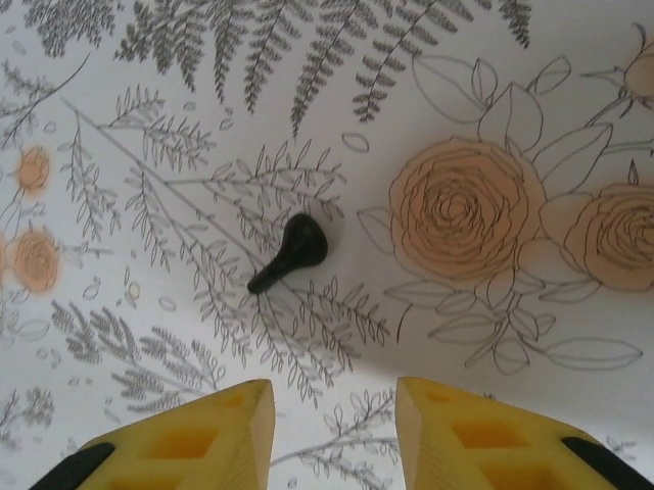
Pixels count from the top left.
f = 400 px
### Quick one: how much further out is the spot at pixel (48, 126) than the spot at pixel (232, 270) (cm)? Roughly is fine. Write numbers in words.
Three centimetres.

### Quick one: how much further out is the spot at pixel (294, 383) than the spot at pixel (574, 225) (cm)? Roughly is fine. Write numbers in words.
Three centimetres.

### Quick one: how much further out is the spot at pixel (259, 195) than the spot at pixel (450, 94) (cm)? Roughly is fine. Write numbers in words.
Two centimetres.

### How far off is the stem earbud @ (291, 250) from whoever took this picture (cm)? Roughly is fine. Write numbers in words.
Twelve centimetres.

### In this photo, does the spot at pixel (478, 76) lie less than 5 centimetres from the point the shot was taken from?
No.

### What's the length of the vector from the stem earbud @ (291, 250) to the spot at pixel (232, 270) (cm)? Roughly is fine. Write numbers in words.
Three centimetres.

